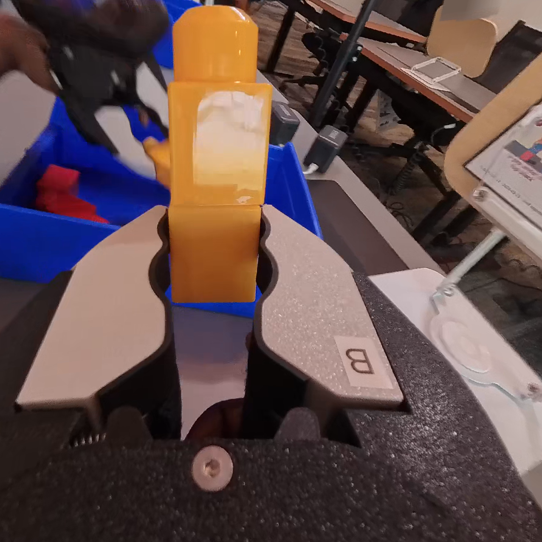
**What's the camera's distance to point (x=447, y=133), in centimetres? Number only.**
165.5

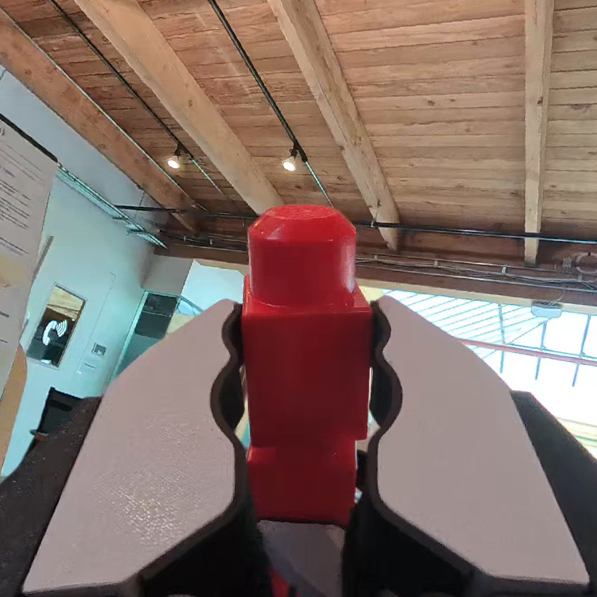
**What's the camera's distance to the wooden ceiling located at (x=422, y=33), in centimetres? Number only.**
293.8

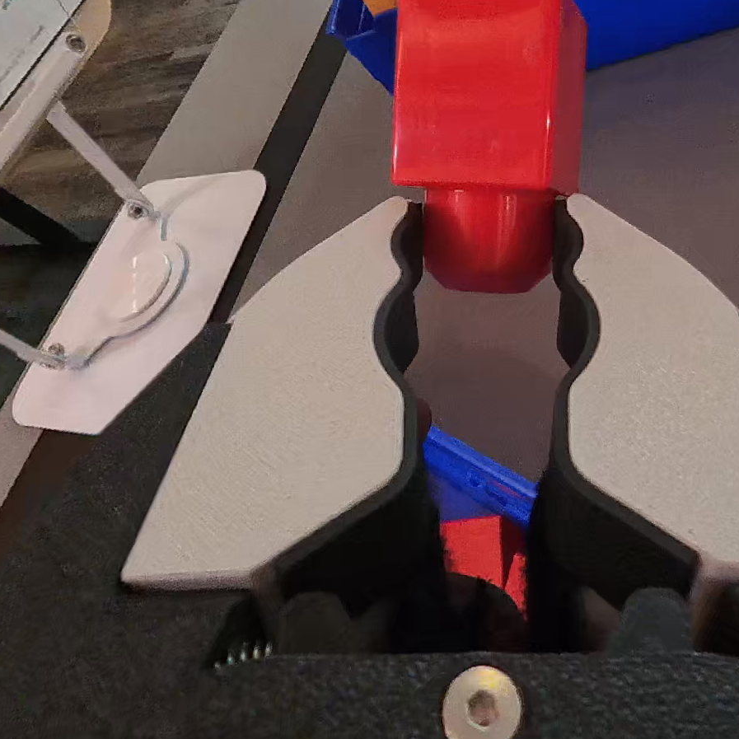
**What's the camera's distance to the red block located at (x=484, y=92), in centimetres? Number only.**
11.2

